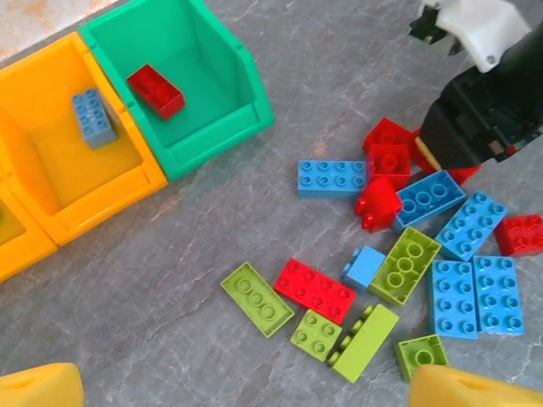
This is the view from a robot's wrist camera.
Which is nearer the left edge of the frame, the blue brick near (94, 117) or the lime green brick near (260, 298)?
The blue brick.
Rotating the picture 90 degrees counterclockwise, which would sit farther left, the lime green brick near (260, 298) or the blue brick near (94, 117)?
The blue brick.
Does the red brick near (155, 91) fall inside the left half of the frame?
Yes.
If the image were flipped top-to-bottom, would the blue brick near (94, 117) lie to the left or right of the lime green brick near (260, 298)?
Left.
